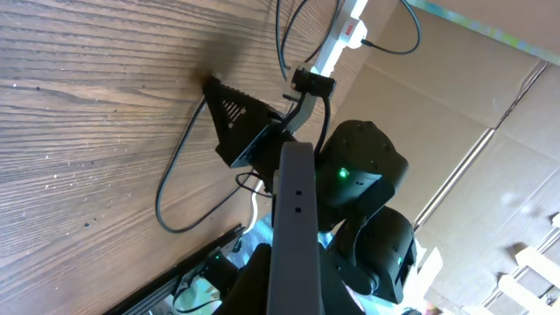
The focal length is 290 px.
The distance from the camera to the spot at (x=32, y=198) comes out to 234 mm.
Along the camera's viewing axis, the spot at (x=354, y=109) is 999 mm out.
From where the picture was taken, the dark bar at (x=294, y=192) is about 87 mm away.
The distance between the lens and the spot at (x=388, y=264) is 268 mm.
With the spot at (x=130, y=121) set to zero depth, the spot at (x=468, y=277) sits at 646 mm.
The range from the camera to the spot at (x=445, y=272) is 949 mm.
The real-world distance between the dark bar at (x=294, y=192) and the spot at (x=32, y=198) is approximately 257 mm.
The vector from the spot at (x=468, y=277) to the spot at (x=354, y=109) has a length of 669 mm.
